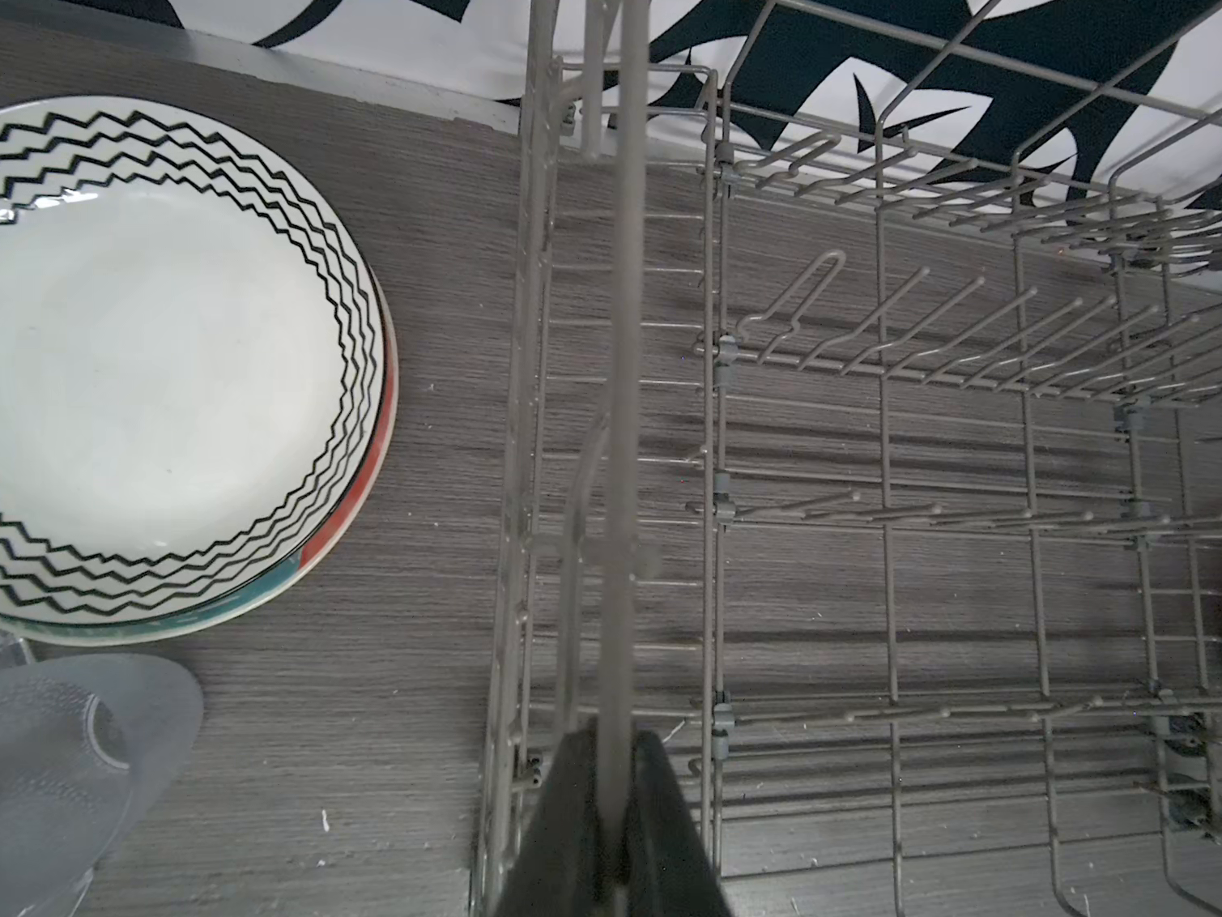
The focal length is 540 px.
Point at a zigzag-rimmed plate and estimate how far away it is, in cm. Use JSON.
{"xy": [86, 361], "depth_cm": 24.8}
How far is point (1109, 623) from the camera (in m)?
0.39
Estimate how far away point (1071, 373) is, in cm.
41.1
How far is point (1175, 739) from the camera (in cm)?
38.8
